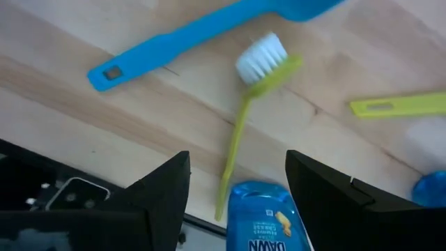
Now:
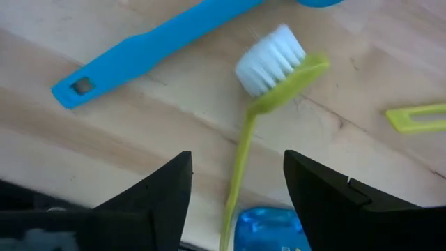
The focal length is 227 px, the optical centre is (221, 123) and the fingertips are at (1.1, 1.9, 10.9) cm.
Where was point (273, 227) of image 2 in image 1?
[261, 197]
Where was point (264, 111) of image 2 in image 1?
[256, 95]
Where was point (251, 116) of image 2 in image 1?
[246, 101]
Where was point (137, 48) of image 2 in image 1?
[161, 44]
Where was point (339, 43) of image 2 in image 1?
[313, 48]
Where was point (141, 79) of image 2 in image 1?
[159, 70]
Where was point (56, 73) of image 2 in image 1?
[91, 61]
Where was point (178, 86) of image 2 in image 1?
[188, 76]
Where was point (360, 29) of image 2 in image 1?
[329, 38]
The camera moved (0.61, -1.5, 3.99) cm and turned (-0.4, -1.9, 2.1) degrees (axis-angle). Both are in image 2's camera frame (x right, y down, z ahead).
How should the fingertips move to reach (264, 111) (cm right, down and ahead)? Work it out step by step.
Match in image 1: (256, 95)
Lens distortion: small
With the camera's turn undone = (256, 95) rotated by (0.4, 1.9, -2.1) degrees = (263, 92)
Shift in y = 92 - 111 = -19 px
Pixels from centre = 92 - 123 = -31 px
Depth = (focal length * move down - pixels from centre * move ahead) / shift = (227 * (-1.5) - (-31) * 3.99) / (-19) = (-340.5 - (-123.69)) / (-19) = -216.81 / (-19) = 11.4 cm
Right of the camera = (x - centre x) * depth / focal length = (264 - 221) * 11.4 / 227 = 2.2 cm
Down from the camera = (y - centre y) * depth / focal length = (111 - 123) * 11.4 / 227 = -0.6 cm
From the fingertips = (right, down, depth) - fingertips = (2.2, -0.6, 11.4) - (1.1, 1.9, 10.9) = (1.1, -2.5, 0.5) cm
Would the fingertips close on that exact spot? no
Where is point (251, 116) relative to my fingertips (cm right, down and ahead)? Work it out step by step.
Match in image 1: (246, 101)
Lens distortion: small
With the camera's turn undone = (246, 101) rotated by (0.4, 1.9, -2.1) degrees = (253, 98)
Shift in y = 98 - 116 = -18 px
Pixels from centre = 98 - 123 = -25 px
Depth = (focal length * move down - pixels from centre * move ahead) / shift = (227 * (-1.5) - (-25) * 3.99) / (-18) = (-340.5 - (-99.75)) / (-18) = -240.75 / (-18) = 13.4 cm
Right of the camera = (x - centre x) * depth / focal length = (251 - 221) * 13.4 / 227 = 1.8 cm
Down from the camera = (y - centre y) * depth / focal length = (116 - 123) * 13.4 / 227 = -0.4 cm
From the fingertips = (right, down, depth) - fingertips = (1.8, -0.4, 13.4) - (1.1, 1.9, 10.9) = (0.7, -2.3, 2.5) cm
Would the fingertips close on that exact spot? no
